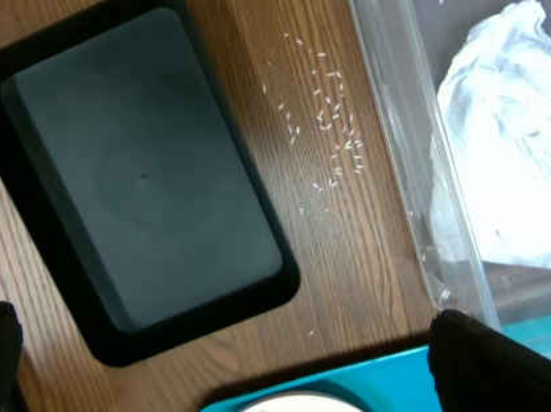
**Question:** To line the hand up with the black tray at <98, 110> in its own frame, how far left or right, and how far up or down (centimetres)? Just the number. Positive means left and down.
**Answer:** (11.0, 3.8)

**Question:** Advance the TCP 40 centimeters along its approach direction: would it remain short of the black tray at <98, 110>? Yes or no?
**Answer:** No

